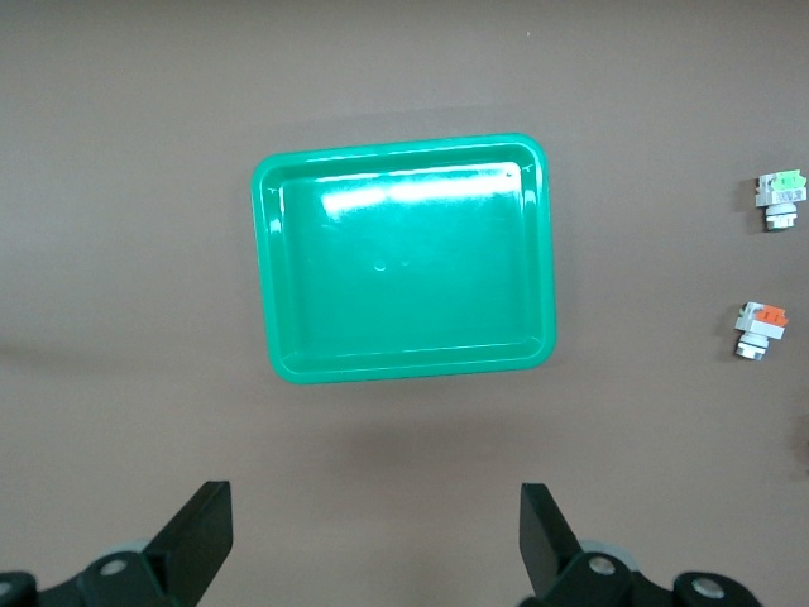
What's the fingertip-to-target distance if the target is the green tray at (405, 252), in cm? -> 43.5 cm
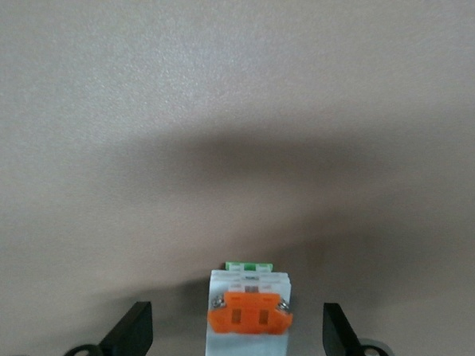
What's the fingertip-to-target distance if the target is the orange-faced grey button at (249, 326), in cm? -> 2.6 cm
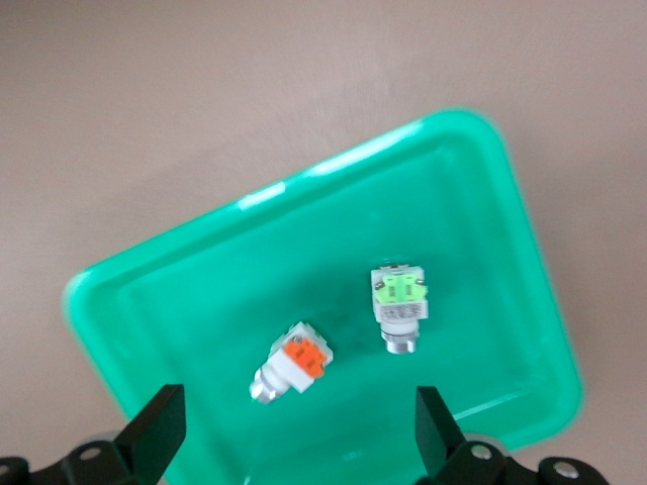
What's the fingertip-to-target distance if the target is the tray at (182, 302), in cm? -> 18.0 cm
